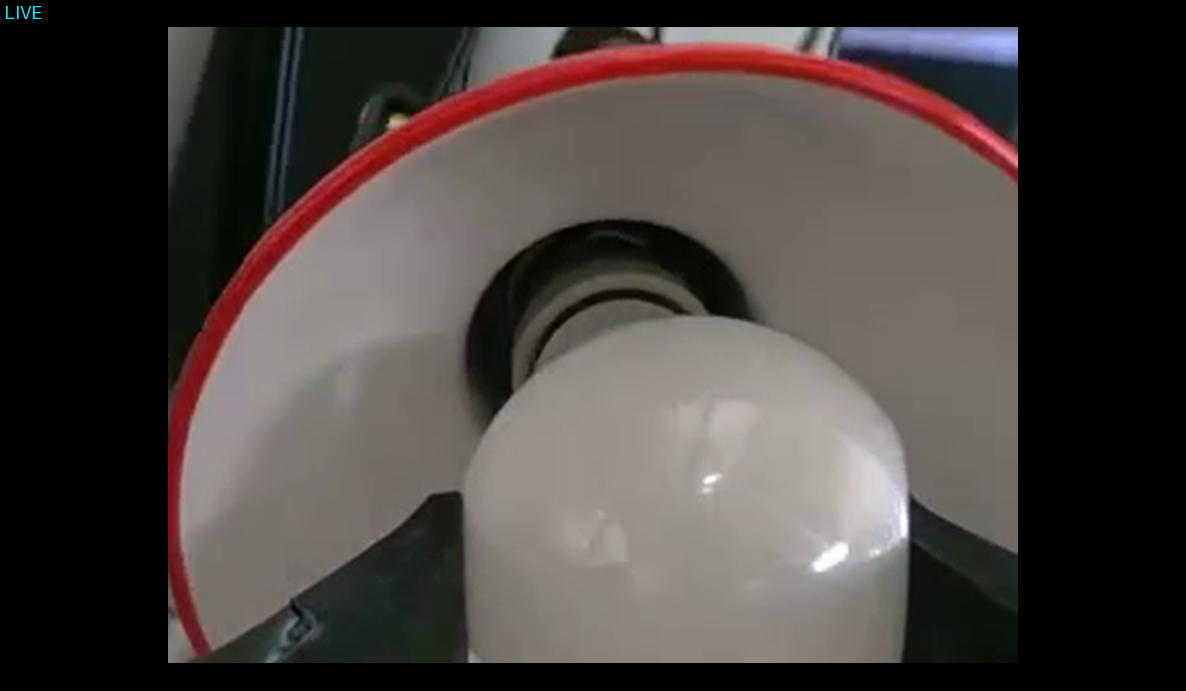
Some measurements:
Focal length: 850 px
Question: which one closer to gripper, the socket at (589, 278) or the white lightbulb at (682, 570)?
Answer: the white lightbulb

